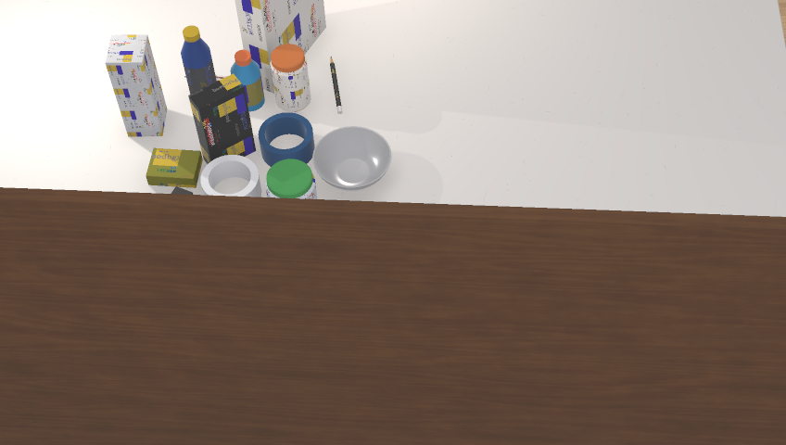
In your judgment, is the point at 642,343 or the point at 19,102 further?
the point at 19,102

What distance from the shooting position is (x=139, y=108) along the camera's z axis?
220.7 centimetres

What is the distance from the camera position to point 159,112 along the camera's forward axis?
88.50 inches

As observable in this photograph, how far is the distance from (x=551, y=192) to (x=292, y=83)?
0.52 m

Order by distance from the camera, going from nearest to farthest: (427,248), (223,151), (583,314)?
1. (427,248)
2. (583,314)
3. (223,151)

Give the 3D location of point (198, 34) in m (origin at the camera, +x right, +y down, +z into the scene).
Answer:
(-0.352, -0.340, 2.189)

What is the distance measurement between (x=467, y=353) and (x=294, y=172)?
47.3 centimetres

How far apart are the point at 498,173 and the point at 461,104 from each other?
18.0 cm

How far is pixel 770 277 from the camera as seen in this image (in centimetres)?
162.6

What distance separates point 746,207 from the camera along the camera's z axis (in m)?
2.14

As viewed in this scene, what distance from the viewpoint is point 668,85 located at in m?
2.32

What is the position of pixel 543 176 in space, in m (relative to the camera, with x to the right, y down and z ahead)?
(0.273, -0.083, 2.194)

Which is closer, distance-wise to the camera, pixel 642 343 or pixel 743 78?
pixel 642 343

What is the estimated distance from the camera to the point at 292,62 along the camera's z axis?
2.21 metres

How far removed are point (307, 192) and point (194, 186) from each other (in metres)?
0.24

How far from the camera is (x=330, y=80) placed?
2.35m

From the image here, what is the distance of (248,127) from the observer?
2.19m

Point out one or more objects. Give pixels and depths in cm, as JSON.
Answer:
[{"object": "jar", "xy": [290, 78], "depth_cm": 221.7}]
